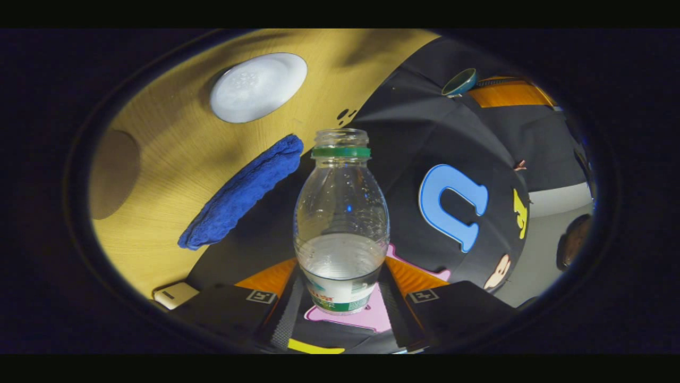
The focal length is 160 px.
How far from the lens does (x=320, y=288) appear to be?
10.6cm

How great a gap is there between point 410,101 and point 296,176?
20.67 inches

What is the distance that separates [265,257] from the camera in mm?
358

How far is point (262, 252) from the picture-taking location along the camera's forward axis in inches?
14.23

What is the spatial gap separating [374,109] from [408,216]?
438 millimetres

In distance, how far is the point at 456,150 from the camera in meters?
0.435

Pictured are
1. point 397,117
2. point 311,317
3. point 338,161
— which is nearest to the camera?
point 338,161

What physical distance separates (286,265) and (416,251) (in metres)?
0.370

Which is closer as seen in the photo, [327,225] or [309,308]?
[327,225]

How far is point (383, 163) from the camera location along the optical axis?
50.4cm

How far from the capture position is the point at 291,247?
37.5cm

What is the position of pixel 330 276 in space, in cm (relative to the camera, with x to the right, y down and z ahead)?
(-0.7, 5.5, 9.7)

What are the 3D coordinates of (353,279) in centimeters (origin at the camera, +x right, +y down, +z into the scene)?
(0.9, 5.8, 9.8)

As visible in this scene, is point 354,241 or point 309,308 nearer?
point 354,241

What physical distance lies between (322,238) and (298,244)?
21mm

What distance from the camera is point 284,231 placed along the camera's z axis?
0.395 metres

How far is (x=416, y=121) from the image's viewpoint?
0.457m
